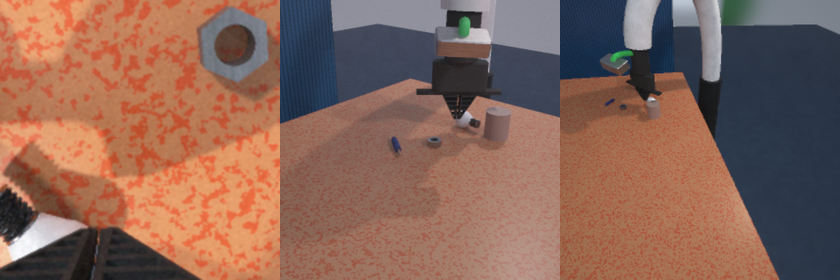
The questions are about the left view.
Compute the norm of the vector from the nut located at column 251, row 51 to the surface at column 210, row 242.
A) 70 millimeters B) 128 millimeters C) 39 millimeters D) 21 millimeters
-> A)
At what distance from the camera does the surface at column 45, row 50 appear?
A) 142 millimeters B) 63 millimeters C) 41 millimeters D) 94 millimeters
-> A)
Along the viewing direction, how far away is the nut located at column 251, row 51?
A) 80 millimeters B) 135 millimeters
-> B)
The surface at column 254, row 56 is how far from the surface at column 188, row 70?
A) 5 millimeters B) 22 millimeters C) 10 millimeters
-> B)
